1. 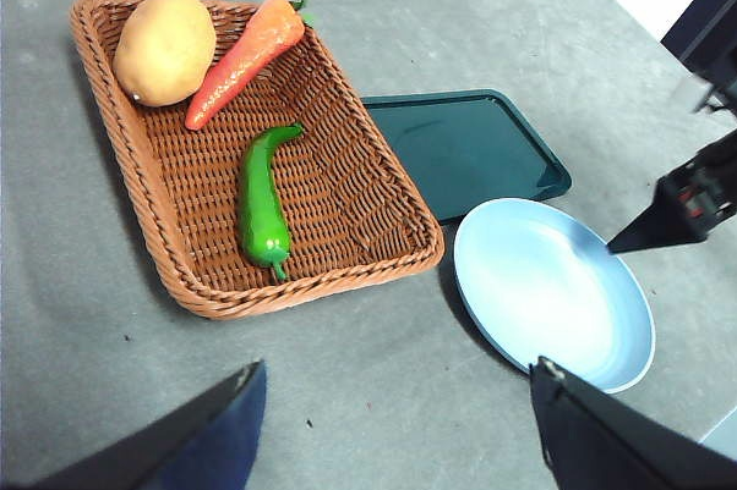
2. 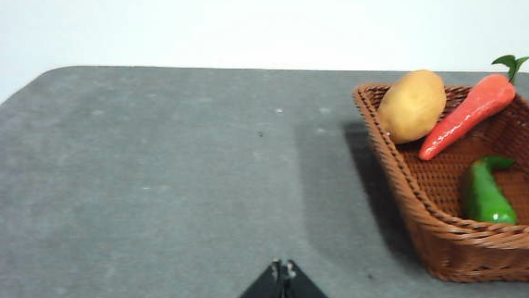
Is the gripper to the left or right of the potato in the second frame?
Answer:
Left.
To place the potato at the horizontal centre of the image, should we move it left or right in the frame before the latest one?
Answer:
Right.
